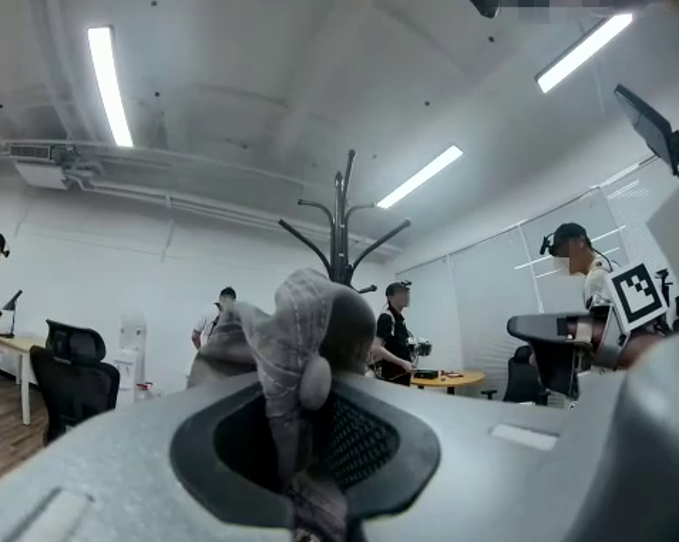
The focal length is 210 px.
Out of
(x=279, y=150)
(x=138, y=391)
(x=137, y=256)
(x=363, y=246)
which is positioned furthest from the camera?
(x=363, y=246)

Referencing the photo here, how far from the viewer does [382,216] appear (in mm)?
4207

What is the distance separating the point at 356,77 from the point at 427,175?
139.1 centimetres

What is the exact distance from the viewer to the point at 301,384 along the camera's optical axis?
0.08 metres

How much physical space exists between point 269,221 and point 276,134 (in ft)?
4.17

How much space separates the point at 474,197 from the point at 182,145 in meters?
4.40

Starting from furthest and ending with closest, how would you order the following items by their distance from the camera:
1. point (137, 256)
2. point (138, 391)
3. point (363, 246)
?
point (363, 246)
point (137, 256)
point (138, 391)

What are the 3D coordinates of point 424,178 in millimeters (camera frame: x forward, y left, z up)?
(2324, -1001, 1038)

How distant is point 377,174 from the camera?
3.54m

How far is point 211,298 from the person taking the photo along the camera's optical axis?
2.57m

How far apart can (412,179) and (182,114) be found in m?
2.98

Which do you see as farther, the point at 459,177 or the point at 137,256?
the point at 459,177

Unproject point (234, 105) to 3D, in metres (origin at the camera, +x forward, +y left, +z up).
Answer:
(2.051, 1.239, 2.096)

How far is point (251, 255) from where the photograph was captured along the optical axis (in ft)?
10.01

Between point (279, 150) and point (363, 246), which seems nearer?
point (279, 150)

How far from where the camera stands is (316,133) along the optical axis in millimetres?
2690

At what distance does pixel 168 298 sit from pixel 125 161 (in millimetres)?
2029

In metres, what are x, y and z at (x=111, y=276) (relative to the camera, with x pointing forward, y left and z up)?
(1.841, 2.915, -0.109)

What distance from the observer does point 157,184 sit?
7.315ft

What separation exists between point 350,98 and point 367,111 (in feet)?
0.97

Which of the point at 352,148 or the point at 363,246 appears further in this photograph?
the point at 363,246

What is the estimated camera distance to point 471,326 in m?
2.76

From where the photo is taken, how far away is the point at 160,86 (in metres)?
1.42
